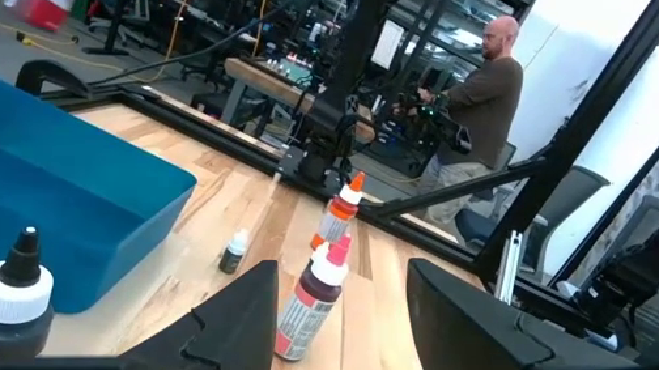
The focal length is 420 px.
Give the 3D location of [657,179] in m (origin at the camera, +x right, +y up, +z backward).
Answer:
(1.899, 0.027, -2.549)

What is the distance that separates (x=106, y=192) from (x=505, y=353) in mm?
463

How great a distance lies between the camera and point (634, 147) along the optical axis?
9.926ft

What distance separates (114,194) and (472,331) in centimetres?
45.0

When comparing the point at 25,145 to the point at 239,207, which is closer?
the point at 25,145

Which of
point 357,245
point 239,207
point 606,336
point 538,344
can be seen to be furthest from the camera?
point 606,336

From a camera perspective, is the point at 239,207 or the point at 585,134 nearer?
the point at 239,207

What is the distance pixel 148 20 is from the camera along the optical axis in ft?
13.66

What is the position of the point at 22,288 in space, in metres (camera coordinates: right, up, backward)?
(-0.133, -0.045, -0.173)

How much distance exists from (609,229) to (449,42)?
194.2cm

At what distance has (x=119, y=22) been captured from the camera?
4126 millimetres

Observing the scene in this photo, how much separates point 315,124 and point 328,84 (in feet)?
0.23

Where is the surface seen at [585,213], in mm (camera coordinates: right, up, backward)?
(1768, -204, -3011)

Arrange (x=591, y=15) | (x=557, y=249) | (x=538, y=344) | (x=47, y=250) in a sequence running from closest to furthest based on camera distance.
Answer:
(x=538, y=344) < (x=47, y=250) < (x=557, y=249) < (x=591, y=15)

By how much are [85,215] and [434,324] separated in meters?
0.41

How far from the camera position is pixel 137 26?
420.0 cm

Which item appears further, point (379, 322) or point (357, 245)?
point (357, 245)

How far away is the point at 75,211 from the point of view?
402 millimetres

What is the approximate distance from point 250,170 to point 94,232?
38.0cm

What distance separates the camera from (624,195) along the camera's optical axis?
272.5cm

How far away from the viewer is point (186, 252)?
0.44 m

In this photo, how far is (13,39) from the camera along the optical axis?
3585 millimetres

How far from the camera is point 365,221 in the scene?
0.79m
